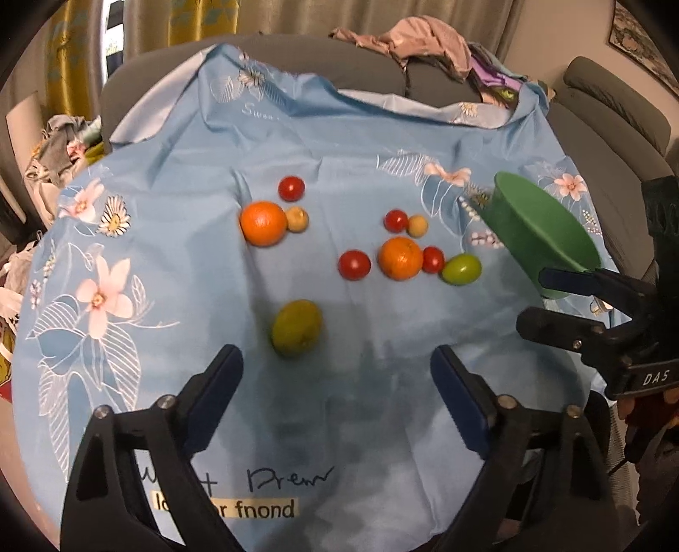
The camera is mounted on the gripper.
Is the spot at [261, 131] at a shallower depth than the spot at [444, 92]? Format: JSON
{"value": true}
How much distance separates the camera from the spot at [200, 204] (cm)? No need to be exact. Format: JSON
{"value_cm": 23}
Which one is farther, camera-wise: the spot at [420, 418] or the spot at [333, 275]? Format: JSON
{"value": "spot at [333, 275]"}
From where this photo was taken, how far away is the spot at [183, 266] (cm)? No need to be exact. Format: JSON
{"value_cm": 21}
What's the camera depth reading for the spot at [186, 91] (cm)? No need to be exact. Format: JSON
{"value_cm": 36}
